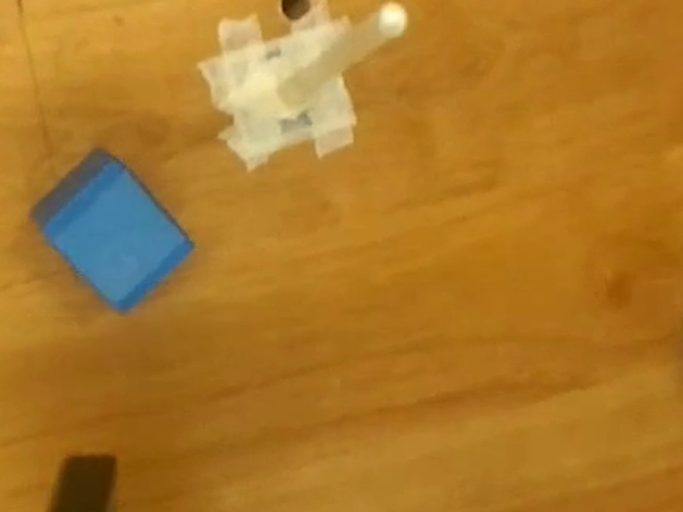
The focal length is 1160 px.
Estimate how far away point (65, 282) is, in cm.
34.7
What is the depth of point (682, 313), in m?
0.407
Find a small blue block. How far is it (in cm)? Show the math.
Pixel: (99, 217)
Edges: (64, 178), (159, 283)
Apparent size = sqrt((159 - 64)^2 + (283 - 178)^2) = 142 px
True size ≈ 3.9 cm
Depth = focal length * true size / apparent size = 1160 * 3.9 / 142 = 31.9 cm
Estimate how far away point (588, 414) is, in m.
0.409
